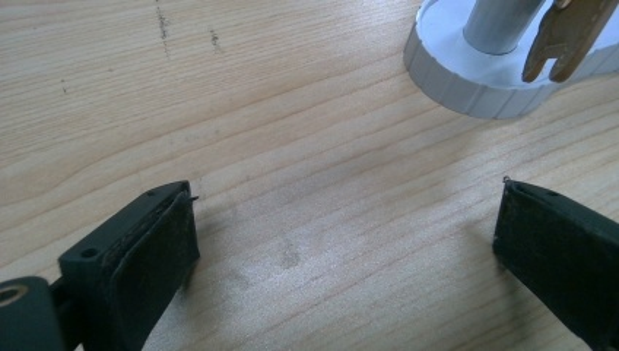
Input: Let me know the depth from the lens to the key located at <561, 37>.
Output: 84 millimeters
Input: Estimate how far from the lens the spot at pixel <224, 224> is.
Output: 101 millimeters
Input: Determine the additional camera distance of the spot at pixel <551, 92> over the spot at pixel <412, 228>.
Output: 24 millimeters
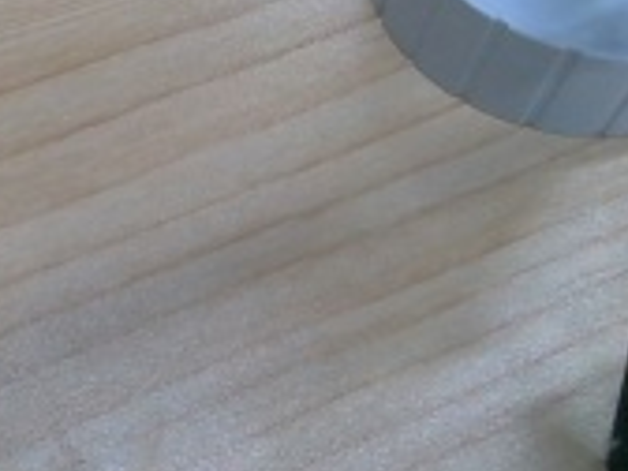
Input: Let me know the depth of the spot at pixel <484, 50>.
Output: 124 millimeters
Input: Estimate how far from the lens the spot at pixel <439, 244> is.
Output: 117 millimeters
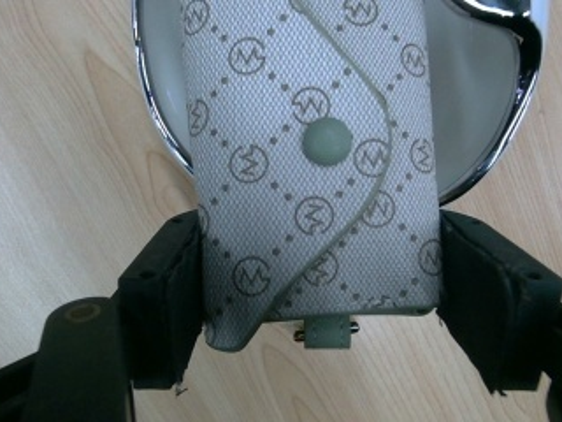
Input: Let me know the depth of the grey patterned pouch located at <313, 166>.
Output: 82 millimeters
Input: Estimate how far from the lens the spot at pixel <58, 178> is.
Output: 195 millimeters
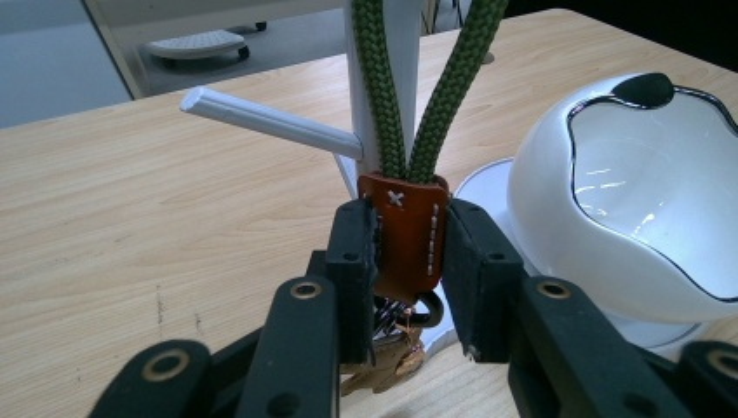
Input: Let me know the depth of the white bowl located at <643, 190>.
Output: 240 millimeters
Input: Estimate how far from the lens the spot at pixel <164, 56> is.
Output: 1732 millimeters
